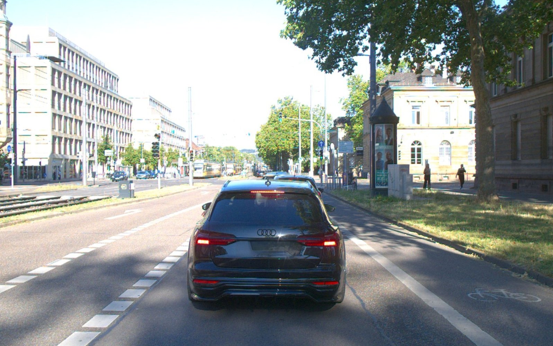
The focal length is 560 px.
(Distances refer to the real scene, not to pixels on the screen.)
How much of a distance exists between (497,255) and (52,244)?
8.67 m

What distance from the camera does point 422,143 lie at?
6487 centimetres

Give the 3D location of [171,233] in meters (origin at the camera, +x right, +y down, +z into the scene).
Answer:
(-2.61, 1.43, 13.84)

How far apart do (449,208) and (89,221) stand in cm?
1215

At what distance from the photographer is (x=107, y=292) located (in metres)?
7.15

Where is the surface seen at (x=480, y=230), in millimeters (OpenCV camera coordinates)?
(4883, 1309, 13382)

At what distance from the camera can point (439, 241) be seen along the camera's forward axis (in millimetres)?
12806

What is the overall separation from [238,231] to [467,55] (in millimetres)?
20528

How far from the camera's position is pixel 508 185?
32396mm

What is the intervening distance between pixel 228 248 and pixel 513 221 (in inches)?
439

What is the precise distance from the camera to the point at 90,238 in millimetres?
12646

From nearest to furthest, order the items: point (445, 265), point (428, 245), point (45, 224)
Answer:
point (445, 265) < point (428, 245) < point (45, 224)

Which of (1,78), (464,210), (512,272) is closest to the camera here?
(512,272)

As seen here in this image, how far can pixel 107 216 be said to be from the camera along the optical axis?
59.7 feet

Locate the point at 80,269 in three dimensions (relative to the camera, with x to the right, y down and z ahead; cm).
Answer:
(-307, 144, 876)

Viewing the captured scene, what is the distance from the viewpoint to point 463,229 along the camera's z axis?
13873mm

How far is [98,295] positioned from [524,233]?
9444mm

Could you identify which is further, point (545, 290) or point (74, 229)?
point (74, 229)

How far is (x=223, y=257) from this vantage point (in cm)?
595

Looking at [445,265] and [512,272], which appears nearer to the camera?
[512,272]

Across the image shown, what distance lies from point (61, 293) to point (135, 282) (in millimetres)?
1058

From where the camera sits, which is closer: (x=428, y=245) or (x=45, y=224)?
(x=428, y=245)

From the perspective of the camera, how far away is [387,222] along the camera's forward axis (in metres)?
18.4
